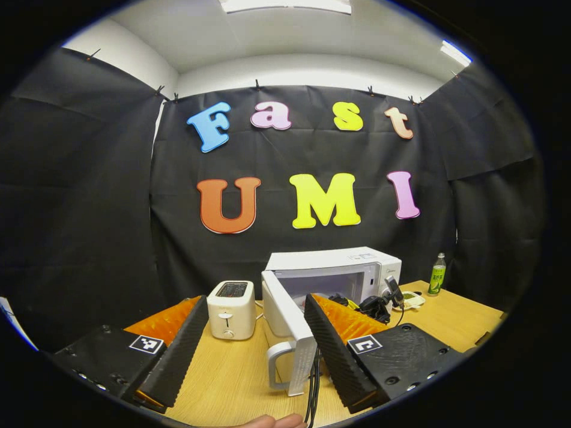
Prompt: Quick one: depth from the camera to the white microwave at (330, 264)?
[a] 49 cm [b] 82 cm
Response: [a]

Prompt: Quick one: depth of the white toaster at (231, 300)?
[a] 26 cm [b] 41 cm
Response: [b]

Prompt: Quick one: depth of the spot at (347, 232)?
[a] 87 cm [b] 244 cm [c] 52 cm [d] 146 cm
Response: [a]

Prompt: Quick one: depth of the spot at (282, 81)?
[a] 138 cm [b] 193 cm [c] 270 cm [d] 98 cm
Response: [d]

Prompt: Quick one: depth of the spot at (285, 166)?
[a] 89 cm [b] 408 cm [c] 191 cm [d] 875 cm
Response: [a]

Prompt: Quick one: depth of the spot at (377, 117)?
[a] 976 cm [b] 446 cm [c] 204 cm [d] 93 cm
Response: [d]

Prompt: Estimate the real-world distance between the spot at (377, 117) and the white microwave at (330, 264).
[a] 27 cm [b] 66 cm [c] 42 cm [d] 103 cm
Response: [d]

